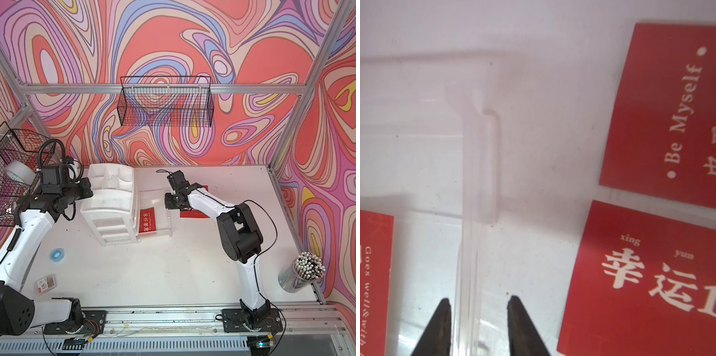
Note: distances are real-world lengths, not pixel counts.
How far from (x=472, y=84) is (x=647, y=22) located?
118mm

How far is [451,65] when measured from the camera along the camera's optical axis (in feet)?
0.54

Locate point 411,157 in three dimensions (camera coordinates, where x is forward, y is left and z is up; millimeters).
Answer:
(160, 100, 16)

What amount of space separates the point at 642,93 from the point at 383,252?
0.671 feet

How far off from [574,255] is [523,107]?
100 millimetres

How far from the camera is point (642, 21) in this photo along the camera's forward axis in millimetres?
164

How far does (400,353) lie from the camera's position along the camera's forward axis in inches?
5.97

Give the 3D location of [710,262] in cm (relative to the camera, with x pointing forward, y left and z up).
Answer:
(15.4, -9.3, -4.5)

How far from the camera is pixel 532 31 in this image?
6.48 inches

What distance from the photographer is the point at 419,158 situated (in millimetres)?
159

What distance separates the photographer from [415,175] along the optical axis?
159 mm

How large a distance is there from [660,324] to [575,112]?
0.428 ft

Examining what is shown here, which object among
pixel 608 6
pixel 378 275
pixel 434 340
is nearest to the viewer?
pixel 434 340

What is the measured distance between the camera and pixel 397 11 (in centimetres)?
16.8

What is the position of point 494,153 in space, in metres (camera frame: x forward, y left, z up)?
(0.159, 0.032, 0.016)

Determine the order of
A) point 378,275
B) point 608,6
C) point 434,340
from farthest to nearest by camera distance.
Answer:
1. point 608,6
2. point 378,275
3. point 434,340

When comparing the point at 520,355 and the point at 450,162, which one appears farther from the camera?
the point at 450,162

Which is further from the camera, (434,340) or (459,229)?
(459,229)

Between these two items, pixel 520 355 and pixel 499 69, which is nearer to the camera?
pixel 520 355

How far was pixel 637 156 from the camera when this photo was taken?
0.16 m

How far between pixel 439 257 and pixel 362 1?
221mm

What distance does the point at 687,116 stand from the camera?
0.16 metres
